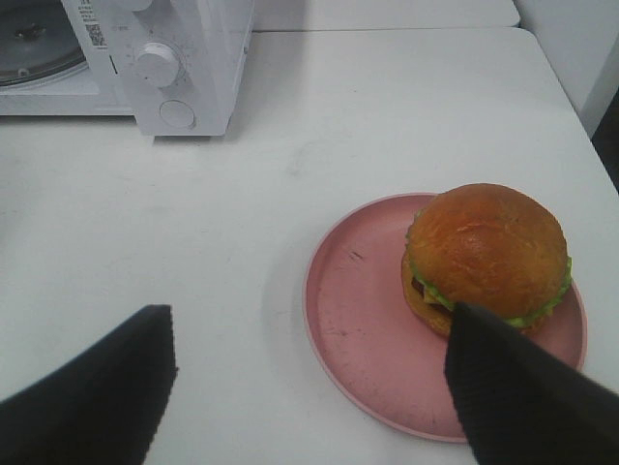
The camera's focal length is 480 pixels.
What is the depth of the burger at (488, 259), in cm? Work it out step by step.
Real span ≈ 11.5 cm
Edge pixels: (401, 262), (570, 258)
Apparent span = √((570 - 401)² + (262 - 258)²) = 169 px
Depth = focal length · real span / apparent span = 480 · 11.5 / 169 = 32.7 cm
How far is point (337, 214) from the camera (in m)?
0.46
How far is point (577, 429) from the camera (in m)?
0.07
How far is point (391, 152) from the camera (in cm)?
51.9
